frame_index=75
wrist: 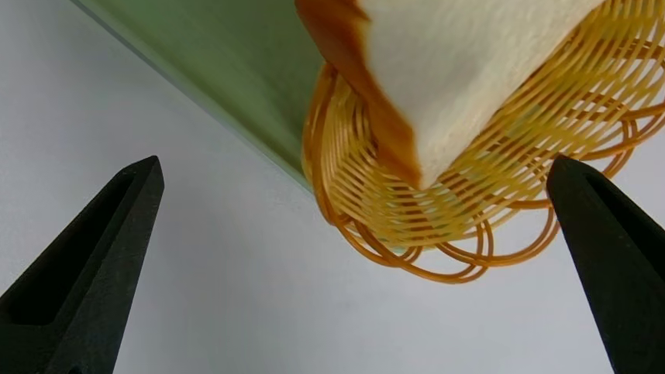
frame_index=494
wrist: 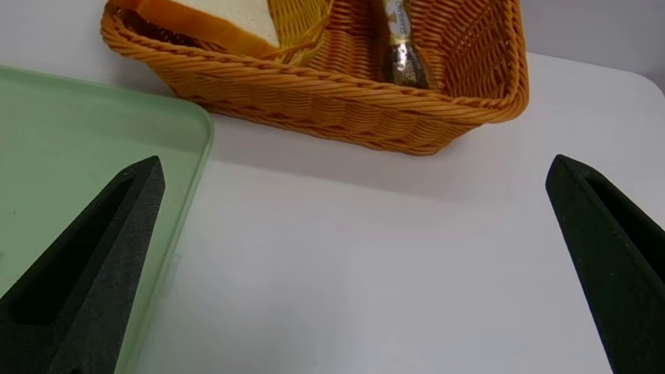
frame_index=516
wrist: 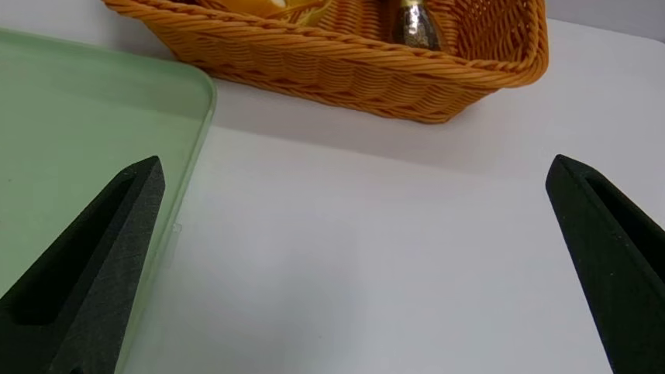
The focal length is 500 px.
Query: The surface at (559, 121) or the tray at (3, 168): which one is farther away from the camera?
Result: the surface at (559, 121)
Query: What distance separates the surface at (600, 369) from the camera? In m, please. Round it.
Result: around 0.31 m
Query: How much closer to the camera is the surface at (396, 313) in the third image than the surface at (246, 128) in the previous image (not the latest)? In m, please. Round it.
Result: 0.10 m
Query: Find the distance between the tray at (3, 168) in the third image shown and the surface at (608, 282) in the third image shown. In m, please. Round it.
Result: around 0.35 m
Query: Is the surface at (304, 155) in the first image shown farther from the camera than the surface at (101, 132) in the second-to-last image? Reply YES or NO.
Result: NO
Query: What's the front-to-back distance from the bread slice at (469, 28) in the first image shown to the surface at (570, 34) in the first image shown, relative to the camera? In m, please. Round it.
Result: around 0.06 m
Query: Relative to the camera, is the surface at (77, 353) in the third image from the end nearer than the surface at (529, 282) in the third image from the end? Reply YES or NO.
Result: YES
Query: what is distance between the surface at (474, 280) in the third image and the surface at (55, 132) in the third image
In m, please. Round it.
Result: around 0.30 m
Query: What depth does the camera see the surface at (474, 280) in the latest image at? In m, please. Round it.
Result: around 0.33 m
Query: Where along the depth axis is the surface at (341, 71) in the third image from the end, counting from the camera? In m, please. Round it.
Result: around 0.13 m
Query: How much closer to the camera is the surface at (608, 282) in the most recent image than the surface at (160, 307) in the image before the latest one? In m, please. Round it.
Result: 0.21 m
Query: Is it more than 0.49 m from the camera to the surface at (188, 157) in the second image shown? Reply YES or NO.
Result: NO
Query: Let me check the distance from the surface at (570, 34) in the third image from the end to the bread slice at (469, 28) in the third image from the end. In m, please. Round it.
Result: around 0.08 m
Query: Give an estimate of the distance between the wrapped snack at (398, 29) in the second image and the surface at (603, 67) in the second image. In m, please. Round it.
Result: around 0.25 m
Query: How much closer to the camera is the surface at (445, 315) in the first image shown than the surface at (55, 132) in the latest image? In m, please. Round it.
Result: 0.08 m
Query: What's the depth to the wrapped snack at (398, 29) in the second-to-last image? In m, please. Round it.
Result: around 0.41 m
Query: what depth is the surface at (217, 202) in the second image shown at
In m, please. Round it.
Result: around 0.36 m
